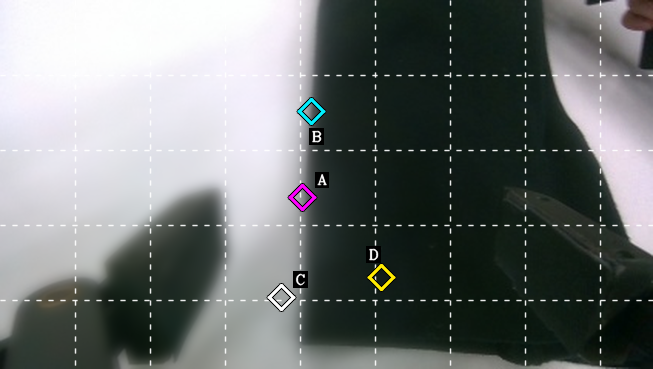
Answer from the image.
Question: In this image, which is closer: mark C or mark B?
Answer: mark C

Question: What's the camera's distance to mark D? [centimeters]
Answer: 14.1 cm

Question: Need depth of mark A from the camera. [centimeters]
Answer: 15.9 cm

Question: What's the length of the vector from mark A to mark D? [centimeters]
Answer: 5.1 cm

